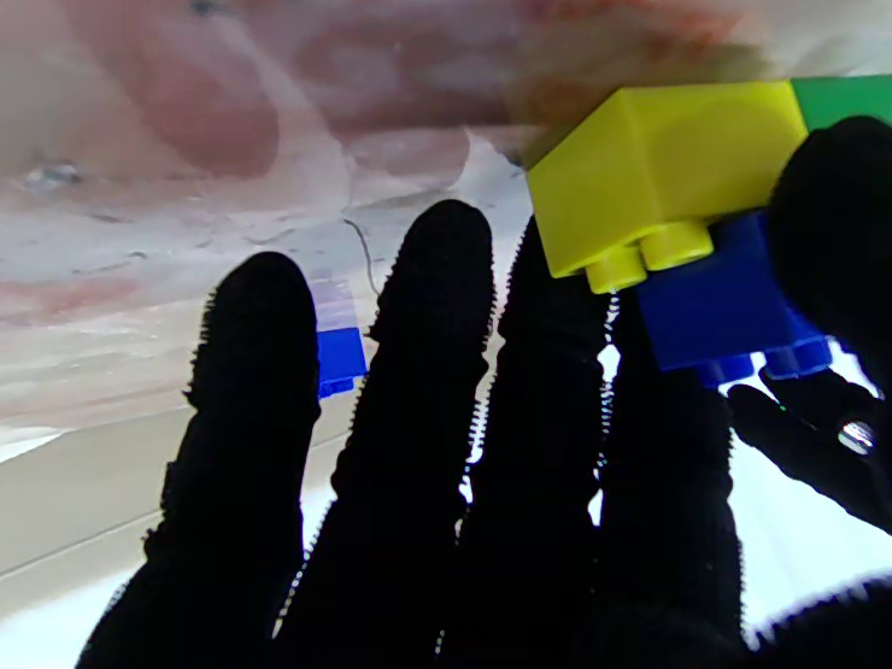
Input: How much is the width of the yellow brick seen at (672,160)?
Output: ~0.024 m
